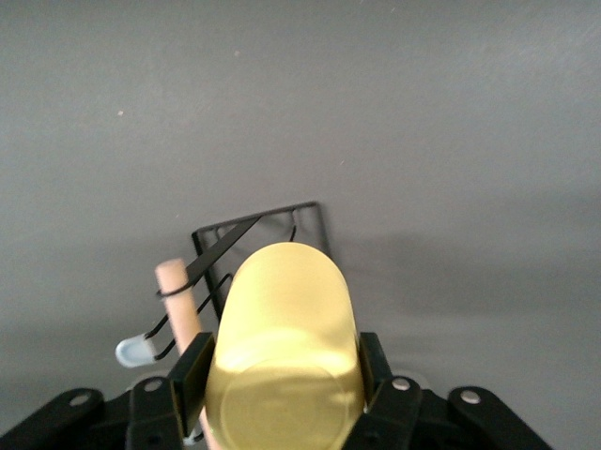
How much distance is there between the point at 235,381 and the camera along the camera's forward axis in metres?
0.12

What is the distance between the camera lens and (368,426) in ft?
0.28

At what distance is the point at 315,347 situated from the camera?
11.7 centimetres

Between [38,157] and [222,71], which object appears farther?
[38,157]

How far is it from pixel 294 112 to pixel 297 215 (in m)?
0.10

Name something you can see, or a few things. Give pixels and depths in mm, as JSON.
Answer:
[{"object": "yellow cup", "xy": [281, 347], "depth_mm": 117}]

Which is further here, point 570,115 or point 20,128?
point 20,128

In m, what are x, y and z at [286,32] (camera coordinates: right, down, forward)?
(-0.014, -0.171, 0.319)

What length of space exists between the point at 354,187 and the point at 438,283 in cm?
12.6

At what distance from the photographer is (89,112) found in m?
0.35

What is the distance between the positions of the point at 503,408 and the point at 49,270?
454 millimetres

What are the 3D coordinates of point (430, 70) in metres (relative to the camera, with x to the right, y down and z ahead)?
(0.111, -0.135, 0.313)

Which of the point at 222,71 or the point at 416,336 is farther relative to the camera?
the point at 416,336

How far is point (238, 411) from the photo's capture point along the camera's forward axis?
0.12 metres

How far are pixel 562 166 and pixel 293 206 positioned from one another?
0.24 m

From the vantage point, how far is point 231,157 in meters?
0.35

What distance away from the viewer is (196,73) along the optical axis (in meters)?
0.34

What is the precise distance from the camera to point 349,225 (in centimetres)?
35.3
